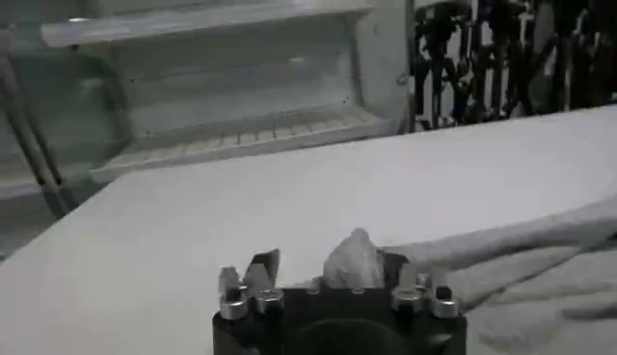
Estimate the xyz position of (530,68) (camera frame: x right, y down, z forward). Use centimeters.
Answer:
(91.0, -46.7, 129.6)

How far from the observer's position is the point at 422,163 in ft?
1.59

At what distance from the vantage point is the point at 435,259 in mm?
277

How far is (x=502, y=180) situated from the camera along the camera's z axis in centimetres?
39.9

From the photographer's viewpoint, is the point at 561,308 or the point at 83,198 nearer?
the point at 561,308

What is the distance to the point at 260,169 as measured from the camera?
0.55 meters

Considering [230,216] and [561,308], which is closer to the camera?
[561,308]

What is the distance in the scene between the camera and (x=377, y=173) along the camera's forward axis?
471 millimetres

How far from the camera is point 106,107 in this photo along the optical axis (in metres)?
1.12

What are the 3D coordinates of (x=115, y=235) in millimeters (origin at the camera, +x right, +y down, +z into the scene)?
(-238, 66, 388)

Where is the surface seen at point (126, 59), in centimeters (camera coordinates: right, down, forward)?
(-66.0, -44.2, 114.2)

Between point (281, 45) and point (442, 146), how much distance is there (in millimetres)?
879

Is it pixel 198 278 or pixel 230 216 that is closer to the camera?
pixel 198 278

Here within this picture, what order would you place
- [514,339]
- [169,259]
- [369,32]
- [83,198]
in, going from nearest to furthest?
[514,339], [169,259], [83,198], [369,32]

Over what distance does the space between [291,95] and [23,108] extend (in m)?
0.83

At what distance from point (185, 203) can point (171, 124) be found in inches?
35.68

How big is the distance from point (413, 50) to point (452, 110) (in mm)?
337

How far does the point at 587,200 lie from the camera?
33.2 centimetres

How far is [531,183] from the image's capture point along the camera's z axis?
1.258 feet

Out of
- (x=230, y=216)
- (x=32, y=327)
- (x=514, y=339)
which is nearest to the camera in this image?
(x=514, y=339)

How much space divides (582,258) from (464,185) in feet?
0.51

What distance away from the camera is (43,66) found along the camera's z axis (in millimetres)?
843

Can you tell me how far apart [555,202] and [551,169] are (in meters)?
0.10
